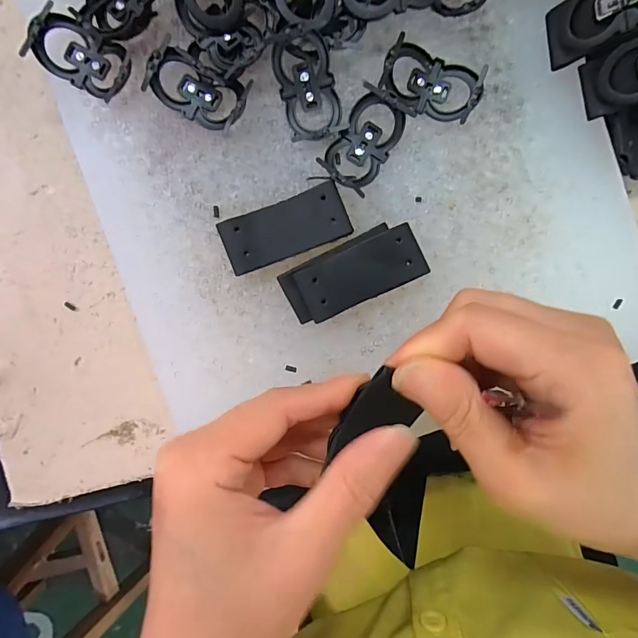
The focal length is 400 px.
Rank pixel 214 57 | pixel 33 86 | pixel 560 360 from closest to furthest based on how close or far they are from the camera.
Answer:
pixel 560 360 → pixel 214 57 → pixel 33 86

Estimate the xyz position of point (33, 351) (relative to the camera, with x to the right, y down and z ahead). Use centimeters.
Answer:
(-15.8, 1.8, 22.5)

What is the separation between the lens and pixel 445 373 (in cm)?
14.3

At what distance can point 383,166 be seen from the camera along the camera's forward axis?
202mm

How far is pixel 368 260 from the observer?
0.193 meters

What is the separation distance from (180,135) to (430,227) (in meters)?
0.133

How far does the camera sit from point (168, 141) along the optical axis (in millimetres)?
202

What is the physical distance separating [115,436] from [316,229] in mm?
161

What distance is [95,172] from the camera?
0.203 m

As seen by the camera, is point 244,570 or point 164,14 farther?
point 164,14

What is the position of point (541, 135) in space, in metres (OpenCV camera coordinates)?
(0.112, -0.092, 0.204)

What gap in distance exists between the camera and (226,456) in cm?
13.4

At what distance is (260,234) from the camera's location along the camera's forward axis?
0.194 metres

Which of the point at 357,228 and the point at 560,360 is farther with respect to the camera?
the point at 357,228

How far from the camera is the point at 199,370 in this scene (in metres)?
0.207

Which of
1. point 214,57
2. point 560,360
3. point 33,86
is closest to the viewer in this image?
point 560,360

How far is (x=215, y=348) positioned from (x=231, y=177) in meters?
0.087

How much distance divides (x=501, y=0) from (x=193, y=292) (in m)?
0.211

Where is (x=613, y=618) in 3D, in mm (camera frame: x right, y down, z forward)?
(141, 144, 194)

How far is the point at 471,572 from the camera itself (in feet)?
0.764

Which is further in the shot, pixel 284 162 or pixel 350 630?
pixel 350 630

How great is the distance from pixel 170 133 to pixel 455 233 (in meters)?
0.152
